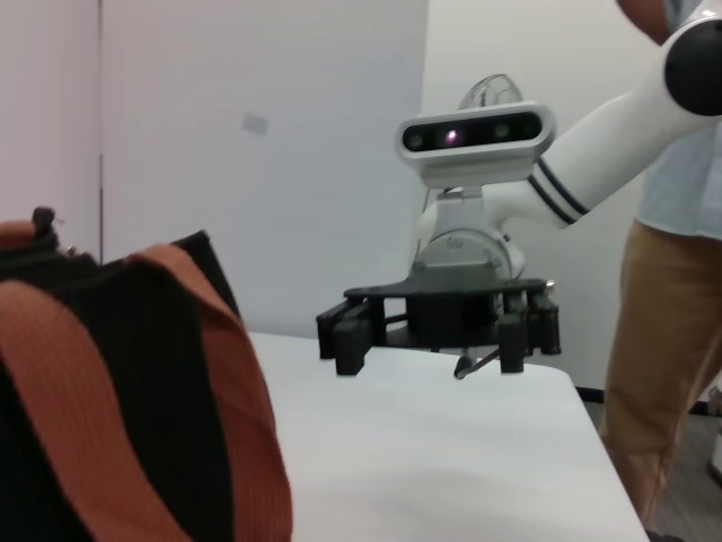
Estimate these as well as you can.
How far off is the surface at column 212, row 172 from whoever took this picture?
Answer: 84.0 centimetres.
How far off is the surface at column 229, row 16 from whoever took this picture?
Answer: 80.3 centimetres.
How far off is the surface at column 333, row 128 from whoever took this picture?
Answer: 81.5 centimetres.
